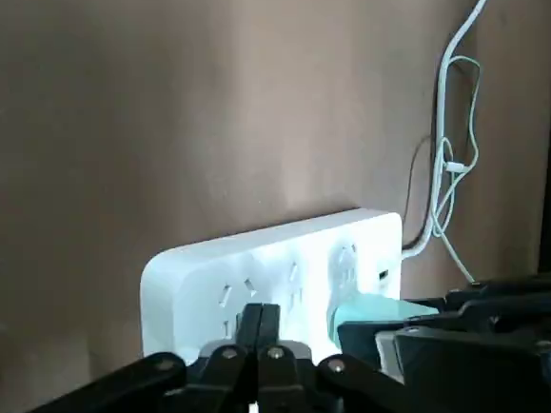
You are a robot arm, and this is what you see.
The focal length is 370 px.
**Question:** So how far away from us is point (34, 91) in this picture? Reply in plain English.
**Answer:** The camera is separated from point (34, 91) by 11.9cm.

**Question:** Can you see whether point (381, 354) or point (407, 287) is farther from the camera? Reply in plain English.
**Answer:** Ranking point (381, 354) and point (407, 287) by depth, the farther comes out as point (407, 287).

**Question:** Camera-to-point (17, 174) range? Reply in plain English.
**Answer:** The z-distance from the camera to point (17, 174) is 11.8cm.

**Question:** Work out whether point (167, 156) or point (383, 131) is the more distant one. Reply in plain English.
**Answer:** Measured from the camera, the farther of point (167, 156) and point (383, 131) is point (383, 131).

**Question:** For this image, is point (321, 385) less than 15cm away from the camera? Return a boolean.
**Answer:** true

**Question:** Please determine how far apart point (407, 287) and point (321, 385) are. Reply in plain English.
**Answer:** The straight-line distance between point (407, 287) and point (321, 385) is 27.8cm.

